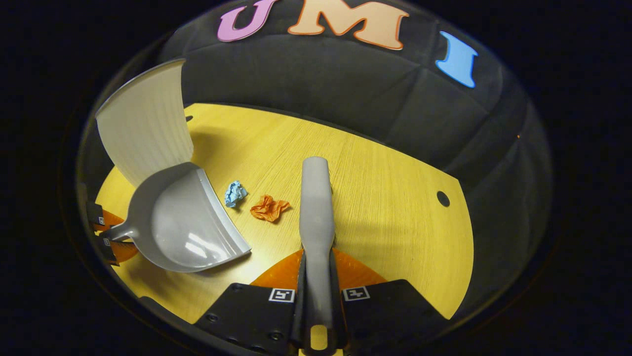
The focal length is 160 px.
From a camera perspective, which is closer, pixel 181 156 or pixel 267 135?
pixel 181 156

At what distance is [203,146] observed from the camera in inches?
11.77

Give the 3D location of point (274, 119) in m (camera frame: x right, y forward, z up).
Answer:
(-0.120, 0.410, 0.201)

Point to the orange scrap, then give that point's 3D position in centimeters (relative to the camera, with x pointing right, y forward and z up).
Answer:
(268, 207), at (-7.0, 22.3, -4.2)

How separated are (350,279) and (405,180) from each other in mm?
323

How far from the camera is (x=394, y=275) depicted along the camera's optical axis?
0.601 feet

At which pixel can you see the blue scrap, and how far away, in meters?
(235, 192), 0.225 meters

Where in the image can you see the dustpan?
(185,222)

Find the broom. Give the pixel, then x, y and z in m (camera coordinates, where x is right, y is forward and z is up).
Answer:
(316, 207), at (0.000, 0.142, -0.026)

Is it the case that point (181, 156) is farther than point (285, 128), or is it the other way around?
point (285, 128)

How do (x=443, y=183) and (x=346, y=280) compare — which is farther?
(x=443, y=183)

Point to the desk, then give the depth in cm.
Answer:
[394, 198], 28.8 cm

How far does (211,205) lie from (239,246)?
0.091 metres

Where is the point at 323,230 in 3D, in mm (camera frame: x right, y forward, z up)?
(6, 127, -46)

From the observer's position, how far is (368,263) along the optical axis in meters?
0.197

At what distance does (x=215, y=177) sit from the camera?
0.251 meters

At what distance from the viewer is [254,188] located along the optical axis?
252 millimetres

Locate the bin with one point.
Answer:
(145, 128)

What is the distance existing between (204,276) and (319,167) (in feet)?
0.778

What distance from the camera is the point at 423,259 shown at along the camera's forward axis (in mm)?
203

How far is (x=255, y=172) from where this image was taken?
0.275 meters

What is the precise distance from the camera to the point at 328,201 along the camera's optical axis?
14.9 centimetres

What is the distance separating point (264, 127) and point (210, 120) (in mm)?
197
